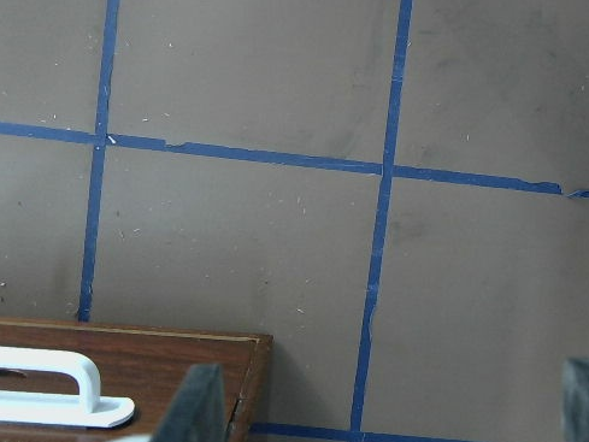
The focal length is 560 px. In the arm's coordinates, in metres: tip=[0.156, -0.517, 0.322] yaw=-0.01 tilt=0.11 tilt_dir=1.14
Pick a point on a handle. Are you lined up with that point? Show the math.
Handle: at (72, 364)
Going straight down, the gripper lands at: (348, 239)
Error right in the picture ≈ -0.181 m
Error up in the picture ≈ -0.060 m
Picture right, in the arm's axes = (cos(yaw), sin(yaw)) = (cos(-0.01), sin(-0.01)) = (1.000, -0.010)
Picture up, in the arm's axes = (-sin(yaw), cos(yaw)) = (0.010, 1.000)
Move = error right * picture right + error up * picture up = -0.181 * (1.000, -0.010) + (-0.060) * (0.010, 1.000) = (-0.182, -0.058) m
New position = tip + move = (0.156, -0.517) + (-0.182, -0.058) = (-0.026, -0.575) m
Distance to move = sqrt((-0.182)^2 + (-0.058)^2) = 0.191 m
Lined up (within 0.02 m)? 0.191 >= 0.02, so no
